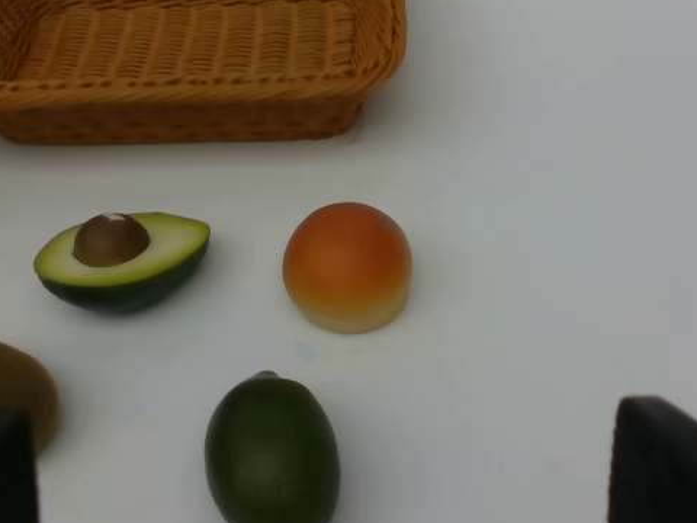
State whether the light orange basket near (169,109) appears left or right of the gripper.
left

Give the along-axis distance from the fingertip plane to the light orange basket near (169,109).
16.2 inches

